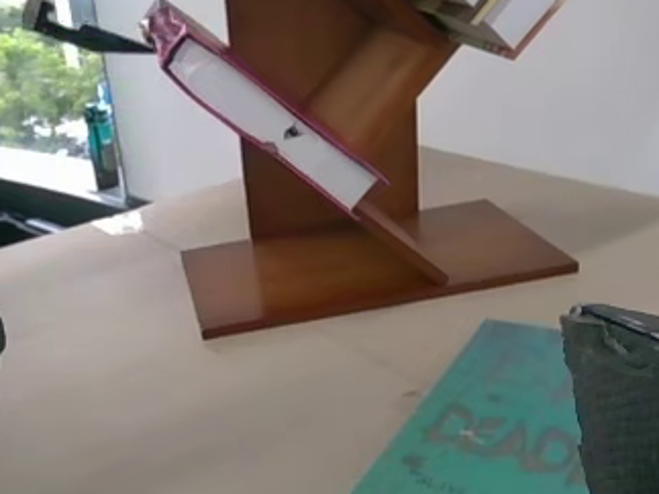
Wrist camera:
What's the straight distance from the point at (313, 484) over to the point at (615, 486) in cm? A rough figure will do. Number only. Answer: 36
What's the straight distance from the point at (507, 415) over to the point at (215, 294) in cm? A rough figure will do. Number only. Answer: 28
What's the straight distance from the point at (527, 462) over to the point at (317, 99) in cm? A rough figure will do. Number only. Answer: 38
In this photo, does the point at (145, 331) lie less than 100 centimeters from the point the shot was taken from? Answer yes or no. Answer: yes
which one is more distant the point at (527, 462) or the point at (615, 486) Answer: point at (527, 462)
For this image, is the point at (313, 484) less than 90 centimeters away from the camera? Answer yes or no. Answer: yes
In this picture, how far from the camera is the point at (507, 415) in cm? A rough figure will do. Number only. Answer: 43
